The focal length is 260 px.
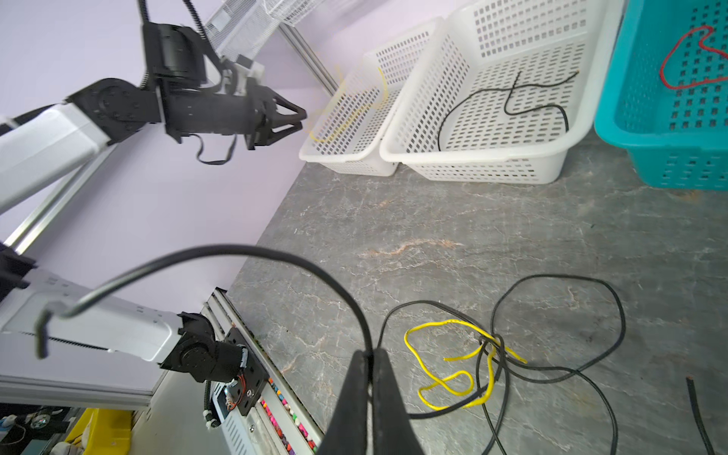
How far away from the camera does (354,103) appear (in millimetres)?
682

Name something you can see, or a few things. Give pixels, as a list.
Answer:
- black cable (256, 252)

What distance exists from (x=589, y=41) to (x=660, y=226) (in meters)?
0.31

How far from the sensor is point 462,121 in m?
0.48

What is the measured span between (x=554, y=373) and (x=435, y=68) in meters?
0.46

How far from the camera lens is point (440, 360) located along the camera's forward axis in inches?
12.09

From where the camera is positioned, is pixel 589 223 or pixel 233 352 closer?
pixel 589 223

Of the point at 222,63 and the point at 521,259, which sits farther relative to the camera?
the point at 222,63

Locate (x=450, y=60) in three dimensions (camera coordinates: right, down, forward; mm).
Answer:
(161, -289, 497)

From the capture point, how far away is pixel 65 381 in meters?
0.57

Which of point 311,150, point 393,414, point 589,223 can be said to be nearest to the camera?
point 393,414

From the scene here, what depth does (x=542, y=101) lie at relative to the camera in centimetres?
39.5

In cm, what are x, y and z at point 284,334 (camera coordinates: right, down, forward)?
(-16.2, 21.1, 49.5)

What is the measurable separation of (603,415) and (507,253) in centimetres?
15.9

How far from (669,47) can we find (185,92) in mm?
632

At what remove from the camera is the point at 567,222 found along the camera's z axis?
29.9 cm

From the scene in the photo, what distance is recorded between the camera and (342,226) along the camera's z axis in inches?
21.67

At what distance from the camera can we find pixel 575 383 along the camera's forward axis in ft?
0.76
